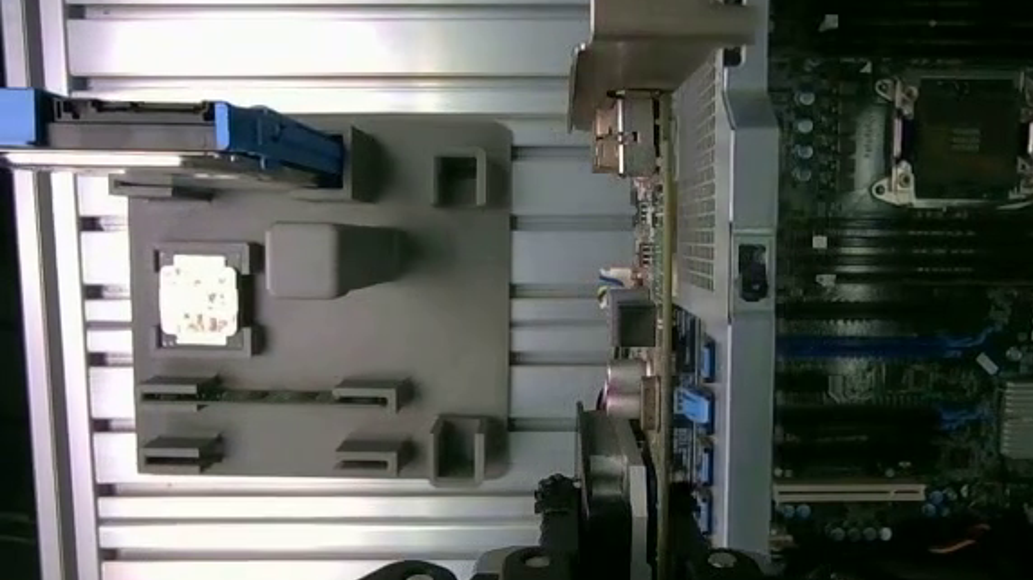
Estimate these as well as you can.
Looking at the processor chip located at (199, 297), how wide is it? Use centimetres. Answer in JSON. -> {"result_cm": 4.5}
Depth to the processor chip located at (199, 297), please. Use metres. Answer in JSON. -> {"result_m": 0.391}
